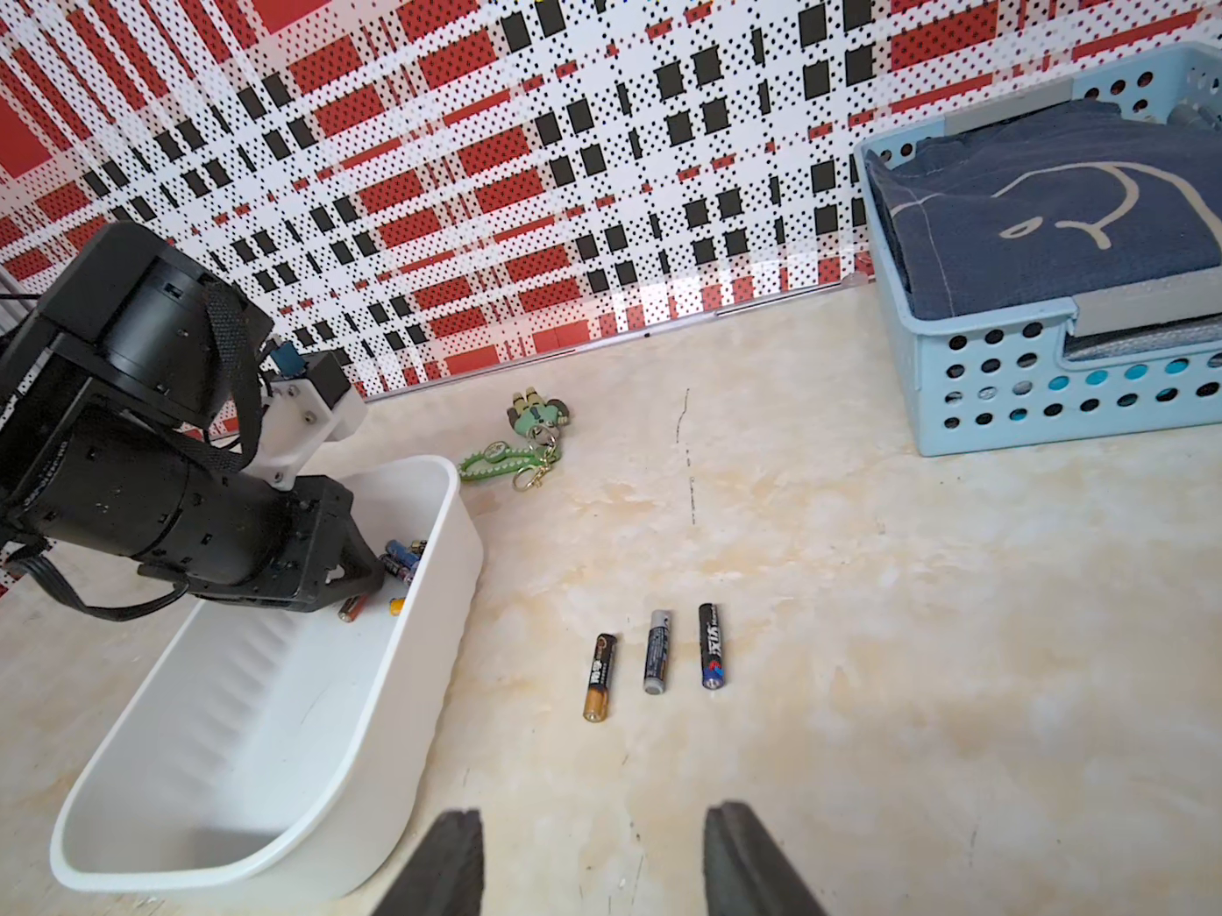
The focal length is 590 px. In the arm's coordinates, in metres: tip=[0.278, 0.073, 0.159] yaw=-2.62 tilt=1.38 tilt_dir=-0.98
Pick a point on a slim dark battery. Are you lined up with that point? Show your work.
Slim dark battery: pixel (706, 611)
Spot straight below the gripper: below the picture
Offset right in the picture ≈ 0.017 m
Offset up in the picture ≈ 0.168 m
Picture right, in the arm's axes = (cos(yaw), sin(yaw)) = (cos(-2.62), sin(-2.62)) = (-0.867, -0.498)
Picture up, in the arm's axes = (-sin(yaw), cos(yaw)) = (0.498, -0.867)
Move = offset right × picture right + offset up × picture up = 0.017 × (-0.867, -0.498) + 0.168 × (0.498, -0.867) = (0.069, -0.154) m
New position = tip + move = (0.278, 0.073) + (0.069, -0.154) = (0.347, -0.081) m
Distance to move = √(0.069² + (-0.154)²) = 0.169 m
Lined up (within 0.02 m)? 0.169 ≥ 0.02, so no
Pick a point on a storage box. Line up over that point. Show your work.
Storage box: pixel (992, 381)
Spot straight below the gripper: below the picture
Offset right in the picture ≈ 0.178 m
Offset up in the picture ≈ 0.227 m
Picture right, in the arm's axes = (cos(yaw), sin(yaw)) = (cos(-2.62), sin(-2.62)) = (-0.867, -0.498)
Picture up, in the arm's axes = (-sin(yaw), cos(yaw)) = (0.498, -0.867)
Move = offset right × picture right + offset up × picture up = 0.178 × (-0.867, -0.498) + 0.227 × (0.498, -0.867) = (-0.041, -0.285) m
New position = tip + move = (0.278, 0.073) + (-0.041, -0.285) = (0.237, -0.212) m
Distance to move = √((-0.041)² + (-0.285)²) = 0.288 m
Already lined up (within 0.02 m)? 0.288 ≥ 0.02, so no
